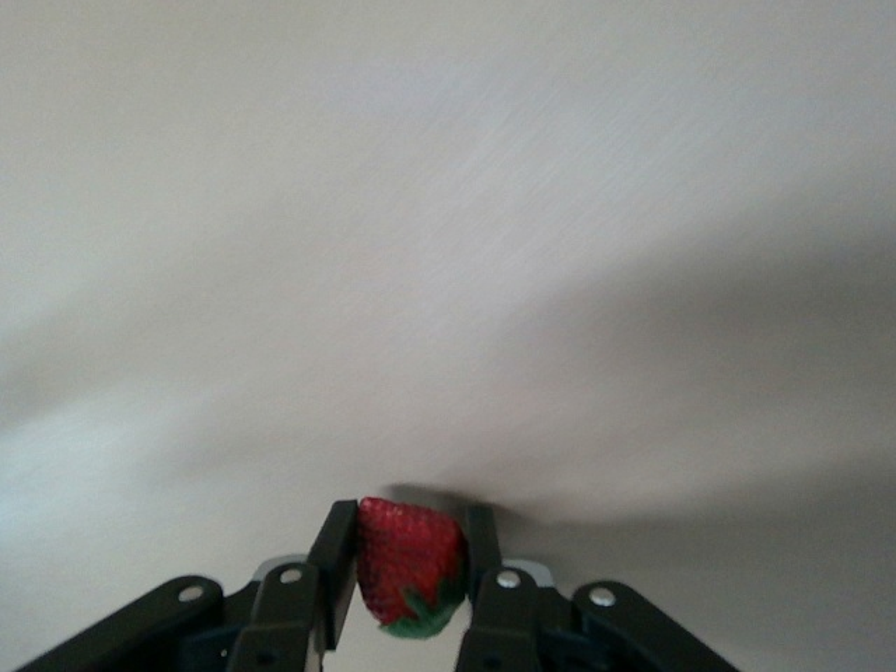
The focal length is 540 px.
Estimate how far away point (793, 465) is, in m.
0.12
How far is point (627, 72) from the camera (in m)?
0.12
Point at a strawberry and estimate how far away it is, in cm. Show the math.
Pixel: (412, 546)
Edge pixels: (411, 506), (411, 637)
Apparent size = 637 - 506 = 131 px
Real size ≈ 3.1 cm
Distance = focal length · real size / apparent size = 540 · 3.1 / 131 = 12.8 cm
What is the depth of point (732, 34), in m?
0.11
